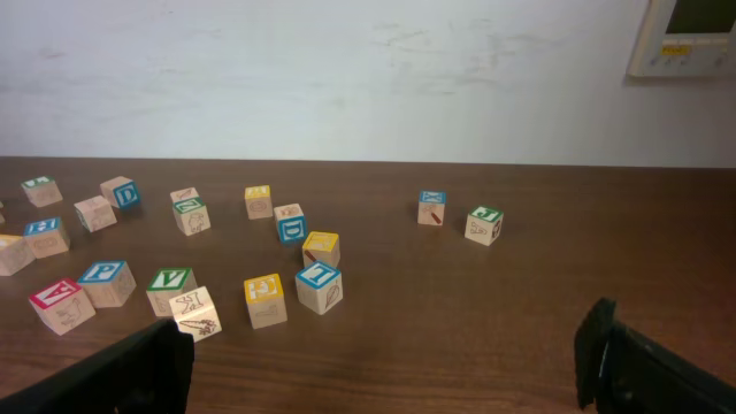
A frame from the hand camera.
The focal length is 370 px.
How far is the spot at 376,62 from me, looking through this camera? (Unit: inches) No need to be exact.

approx. 22 inches

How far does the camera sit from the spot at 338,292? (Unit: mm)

approx. 342 millimeters

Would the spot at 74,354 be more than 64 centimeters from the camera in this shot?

no

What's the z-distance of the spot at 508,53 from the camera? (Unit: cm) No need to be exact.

approx. 54 centimeters

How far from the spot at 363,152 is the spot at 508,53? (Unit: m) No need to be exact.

approx. 0.27 meters

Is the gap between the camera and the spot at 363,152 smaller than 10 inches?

no

